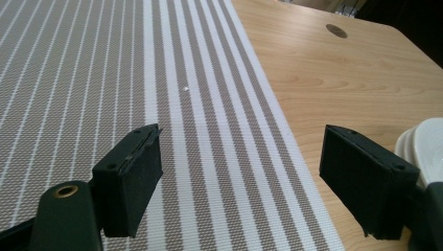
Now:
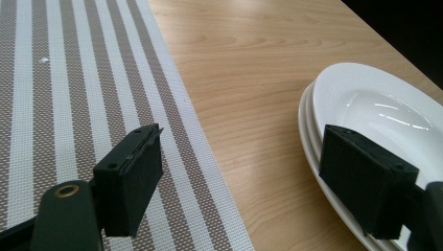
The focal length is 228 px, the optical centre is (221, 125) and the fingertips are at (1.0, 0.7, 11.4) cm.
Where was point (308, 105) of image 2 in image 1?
[407, 154]
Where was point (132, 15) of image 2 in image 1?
[241, 55]
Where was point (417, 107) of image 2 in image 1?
out of view
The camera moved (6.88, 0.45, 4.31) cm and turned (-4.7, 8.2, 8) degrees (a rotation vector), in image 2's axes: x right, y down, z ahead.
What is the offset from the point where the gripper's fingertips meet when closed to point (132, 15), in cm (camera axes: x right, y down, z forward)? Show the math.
Same point in image 1: (241, 55)
Lens distortion: small
Corrected for the turn = (241, 55) rotated by (4.7, -8.2, -8) degrees = (197, 34)
Parallax in x = 197 - 132 = 65 px
Pixels from centre = 197 - 221 = -24 px
Depth = (focal length * move right - pixels from centre * move ahead) / parallax = (228 * 6.88 - (-24) * 4.31) / 65 = (1568.64 - (-103.44)) / 65 = 1672.08 / 65 = 25.7 cm
Right of the camera: about -10.2 cm
Down from the camera: about -12.6 cm
From the fingertips = (right, down, depth) - fingertips = (-10.2, -12.6, 25.7) - (1.0, 0.7, 11.4) = (-11.2, -13.3, 14.3) cm
If I closed now, would that point be between the fingertips? no
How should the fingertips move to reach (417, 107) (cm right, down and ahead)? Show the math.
Same point in image 1: out of view, so can't triangulate
Estimated depth: about 24.0 cm
Right of the camera: about 20.9 cm
Down from the camera: about -2.0 cm
From the fingertips = (right, down, depth) - fingertips = (20.9, -2.0, 24.0) - (1.0, 0.7, 11.4) = (19.9, -2.7, 12.6) cm
If I closed now, would that point be between the fingertips? no
